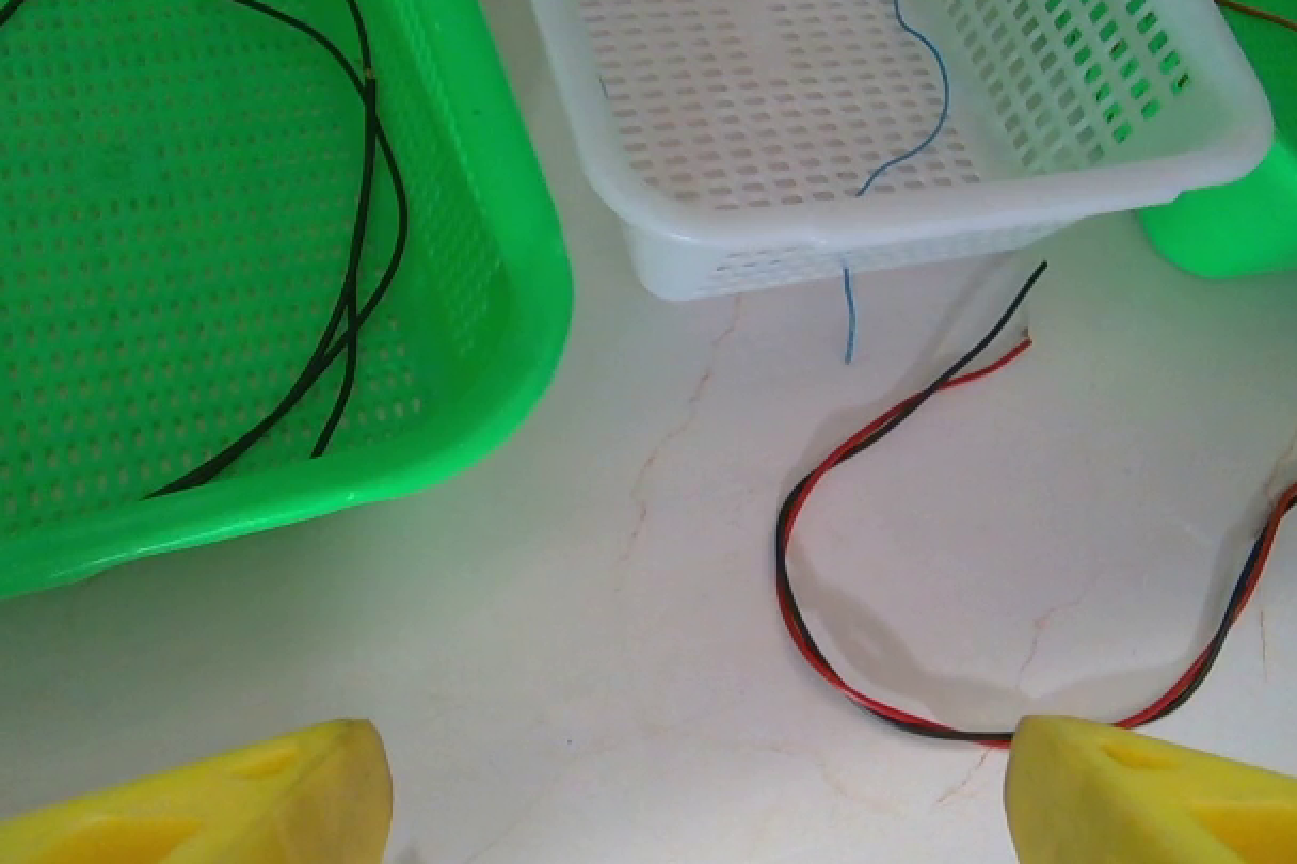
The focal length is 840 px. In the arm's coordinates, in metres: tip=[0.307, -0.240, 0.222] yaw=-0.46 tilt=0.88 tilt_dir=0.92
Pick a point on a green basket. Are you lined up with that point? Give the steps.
Green basket: pixel (182, 135)
Going straight down, the gripper lands at: (562, 797)
Offset right in the picture ~ -0.165 m
Offset up in the picture ~ 0.243 m
Picture right, in the arm's axes = (cos(yaw), sin(yaw)) = (cos(-0.46), sin(-0.46)) = (0.896, -0.444)
Picture up, in the arm's axes = (-sin(yaw), cos(yaw)) = (0.444, 0.896)
Move = offset right * picture right + offset up * picture up = -0.165 * (0.896, -0.444) + 0.243 * (0.444, 0.896) = (-0.040, 0.291) m
Target = tip + move = (0.307, -0.240) + (-0.040, 0.291) = (0.267, 0.051) m
Length of the move = sqrt((-0.040)**2 + 0.291**2) = 0.294 m
Lined up (within 0.02 m)? 0.294 >= 0.02, so no
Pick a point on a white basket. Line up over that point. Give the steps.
White basket: pixel (741, 77)
Going straight down, the gripper lands at: (562, 797)
Offset right in the picture ~ 0.067 m
Offset up in the picture ~ 0.315 m
Picture right, in the arm's axes = (cos(yaw), sin(yaw)) = (cos(-0.46), sin(-0.46)) = (0.896, -0.444)
Picture up, in the arm's axes = (-sin(yaw), cos(yaw)) = (0.444, 0.896)
Move = offset right * picture right + offset up * picture up = 0.067 * (0.896, -0.444) + 0.315 * (0.444, 0.896) = (0.200, 0.252) m
Target = tip + move = (0.307, -0.240) + (0.200, 0.252) = (0.507, 0.012) m
Length of the move = sqrt(0.200**2 + 0.252**2) = 0.322 m
Already lined up (within 0.02 m)? 0.322 >= 0.02, so no
